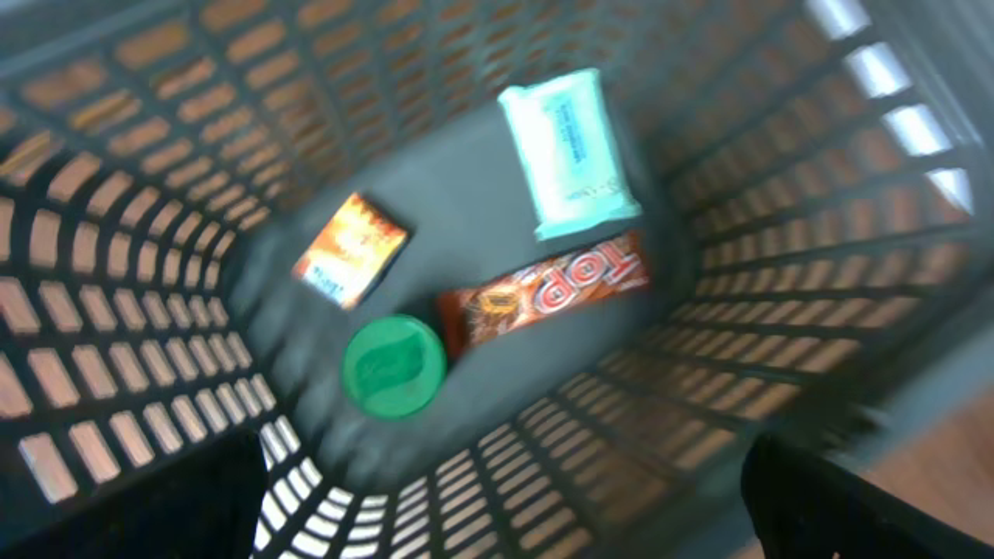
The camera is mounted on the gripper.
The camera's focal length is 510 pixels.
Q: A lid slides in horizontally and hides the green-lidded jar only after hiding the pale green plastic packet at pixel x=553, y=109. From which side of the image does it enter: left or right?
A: right
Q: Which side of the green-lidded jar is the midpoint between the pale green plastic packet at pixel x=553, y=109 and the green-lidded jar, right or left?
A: right
